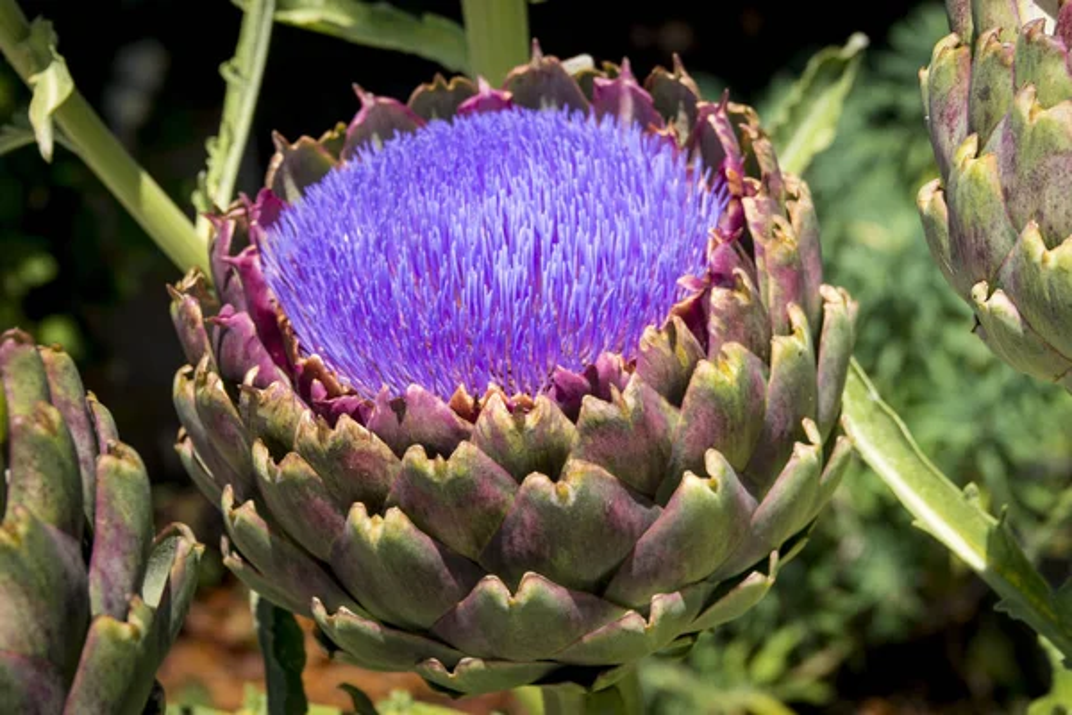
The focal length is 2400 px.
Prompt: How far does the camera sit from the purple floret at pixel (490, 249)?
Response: 0.437m.

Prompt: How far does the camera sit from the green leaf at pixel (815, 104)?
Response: 0.534m.

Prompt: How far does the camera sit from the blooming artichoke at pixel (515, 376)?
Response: 0.430m.

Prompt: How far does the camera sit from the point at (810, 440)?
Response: 0.419m.

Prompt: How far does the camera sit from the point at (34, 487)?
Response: 0.365m.

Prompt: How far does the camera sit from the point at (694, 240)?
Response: 0.446m.

